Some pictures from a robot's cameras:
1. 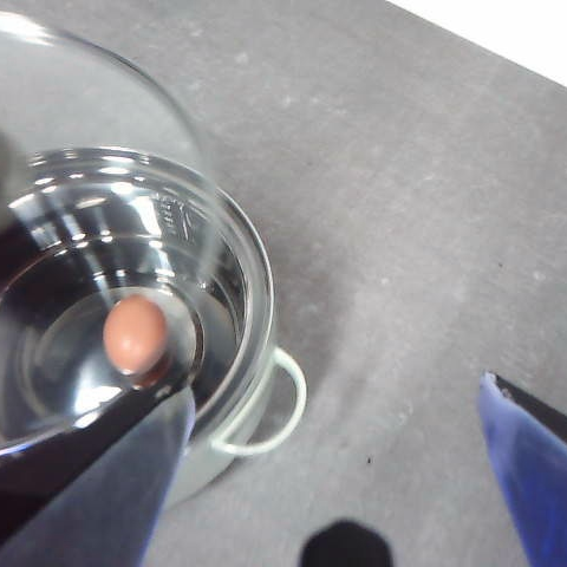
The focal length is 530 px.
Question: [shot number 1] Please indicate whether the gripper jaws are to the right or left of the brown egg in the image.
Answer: right

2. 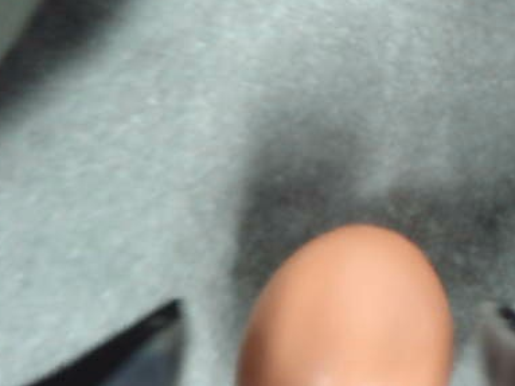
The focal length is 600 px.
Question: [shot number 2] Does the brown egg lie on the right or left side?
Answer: right

